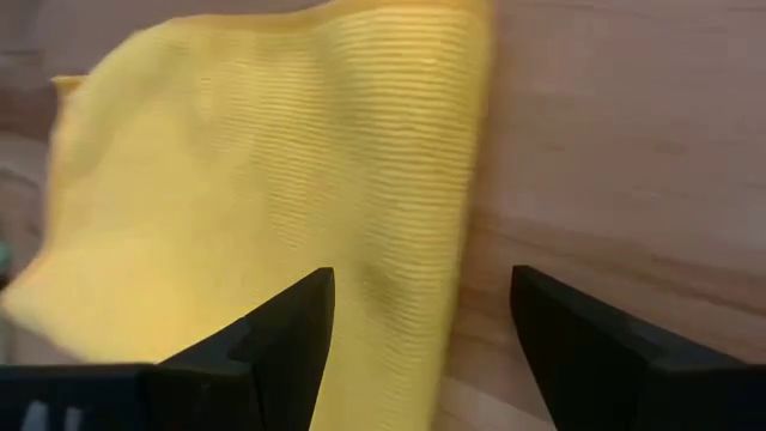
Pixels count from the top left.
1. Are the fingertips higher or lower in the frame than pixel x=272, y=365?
higher
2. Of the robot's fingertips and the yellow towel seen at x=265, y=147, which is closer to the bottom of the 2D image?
the robot's fingertips
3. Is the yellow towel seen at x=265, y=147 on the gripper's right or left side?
left
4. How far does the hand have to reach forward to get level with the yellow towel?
5.0 cm
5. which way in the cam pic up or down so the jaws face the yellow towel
up
